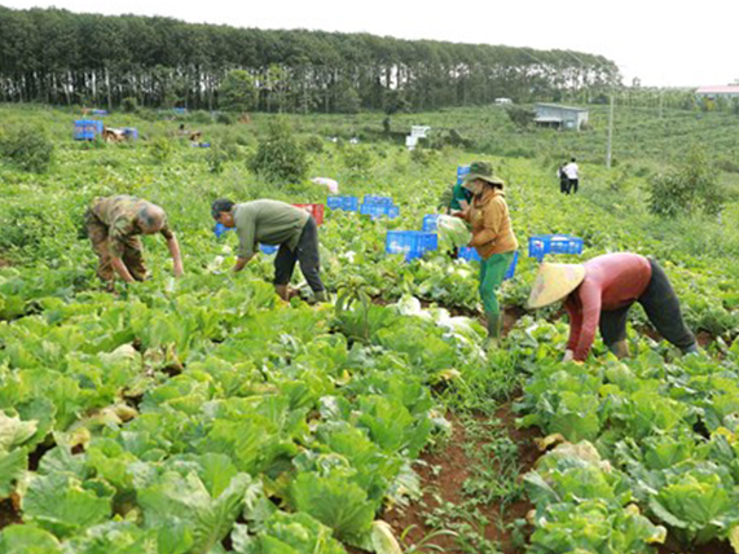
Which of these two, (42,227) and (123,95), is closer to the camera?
(42,227)

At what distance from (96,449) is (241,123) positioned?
38.1 meters

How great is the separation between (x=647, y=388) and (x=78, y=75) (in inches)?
2631

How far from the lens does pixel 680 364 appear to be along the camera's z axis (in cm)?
493

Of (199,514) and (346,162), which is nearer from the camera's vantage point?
(199,514)

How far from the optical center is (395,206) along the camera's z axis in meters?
12.7

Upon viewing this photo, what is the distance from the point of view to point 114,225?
5842 mm

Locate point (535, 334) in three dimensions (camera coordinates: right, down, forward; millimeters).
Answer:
(1387, 481, 5827)

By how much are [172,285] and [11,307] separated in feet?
4.11

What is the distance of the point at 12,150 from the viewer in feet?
56.7

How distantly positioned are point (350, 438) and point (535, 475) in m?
0.92

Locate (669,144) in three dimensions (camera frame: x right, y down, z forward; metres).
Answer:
(21.52, -9.51, 49.74)

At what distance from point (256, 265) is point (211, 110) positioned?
57.0m

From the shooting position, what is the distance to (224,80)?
68.9 m

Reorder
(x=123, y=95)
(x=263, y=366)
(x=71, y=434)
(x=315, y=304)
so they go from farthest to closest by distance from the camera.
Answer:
(x=123, y=95) > (x=315, y=304) > (x=263, y=366) > (x=71, y=434)

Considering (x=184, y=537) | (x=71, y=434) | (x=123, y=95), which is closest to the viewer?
(x=184, y=537)

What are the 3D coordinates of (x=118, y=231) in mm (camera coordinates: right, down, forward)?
(-2089, -383, 5854)

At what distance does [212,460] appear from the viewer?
262cm

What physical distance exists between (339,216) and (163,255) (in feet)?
12.7

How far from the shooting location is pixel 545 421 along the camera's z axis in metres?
4.03

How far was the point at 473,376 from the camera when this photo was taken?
488cm

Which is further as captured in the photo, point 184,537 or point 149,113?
point 149,113

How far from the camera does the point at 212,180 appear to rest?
14260 mm
